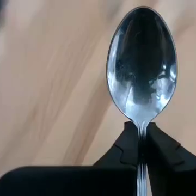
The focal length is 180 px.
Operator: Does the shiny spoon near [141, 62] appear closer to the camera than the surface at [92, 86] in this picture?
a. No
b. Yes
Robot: b
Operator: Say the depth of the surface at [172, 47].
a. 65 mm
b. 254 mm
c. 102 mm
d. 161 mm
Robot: c
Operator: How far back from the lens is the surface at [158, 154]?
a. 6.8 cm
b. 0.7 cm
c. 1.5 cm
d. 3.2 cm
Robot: a
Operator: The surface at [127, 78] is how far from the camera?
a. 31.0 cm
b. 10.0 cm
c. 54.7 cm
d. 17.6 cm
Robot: b
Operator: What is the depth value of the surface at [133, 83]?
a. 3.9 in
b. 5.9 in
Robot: a
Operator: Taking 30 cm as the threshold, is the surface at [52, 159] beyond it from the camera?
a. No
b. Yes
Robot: a
